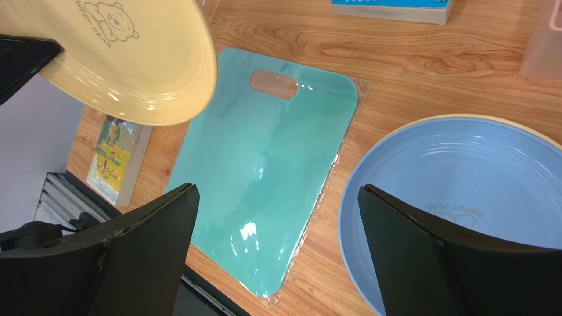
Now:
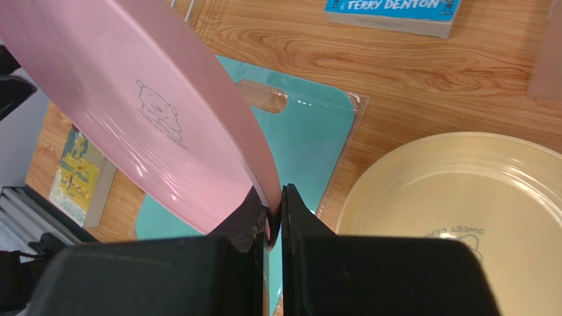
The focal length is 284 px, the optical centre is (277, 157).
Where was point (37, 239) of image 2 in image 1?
[76, 218]
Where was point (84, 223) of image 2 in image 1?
[116, 202]
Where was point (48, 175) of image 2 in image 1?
[85, 162]
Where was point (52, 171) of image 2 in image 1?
[89, 158]
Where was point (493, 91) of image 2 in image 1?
[487, 72]
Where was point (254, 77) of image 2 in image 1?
[268, 67]
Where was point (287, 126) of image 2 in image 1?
[297, 110]
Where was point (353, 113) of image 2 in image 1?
[357, 96]
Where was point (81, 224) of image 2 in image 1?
[113, 203]
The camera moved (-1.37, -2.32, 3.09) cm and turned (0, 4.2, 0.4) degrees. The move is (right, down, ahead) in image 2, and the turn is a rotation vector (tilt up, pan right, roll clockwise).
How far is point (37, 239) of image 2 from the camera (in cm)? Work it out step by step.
In image 1: (76, 218)
Lens distortion: small
Corrected for the turn = (76, 218) rotated by (0, -4.2, -0.4) degrees = (43, 223)
Disparity in y = 223 − 239 = -16 px
Pixels from centre = 223 − 157 = 66 px
Depth = (focal length × move down − pixels from centre × move ahead) / disparity = (284 × (-2.32) − 66 × 3.09) / (-16) = (-658.88 − 203.94) / (-16) = -862.82 / (-16) = 53.9 cm
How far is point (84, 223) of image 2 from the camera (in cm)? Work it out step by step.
In image 1: (116, 202)
Lens distortion: small
Corrected for the turn = (116, 202) rotated by (0, -4.2, -0.4) degrees = (88, 205)
Disparity in y = 205 − 223 = -18 px
Pixels from centre = 205 − 157 = 48 px
Depth = (focal length × move down − pixels from centre × move ahead) / disparity = (284 × (-2.32) − 48 × 3.09) / (-18) = (-658.88 − 148.32) / (-18) = -807.2 / (-18) = 44.8 cm
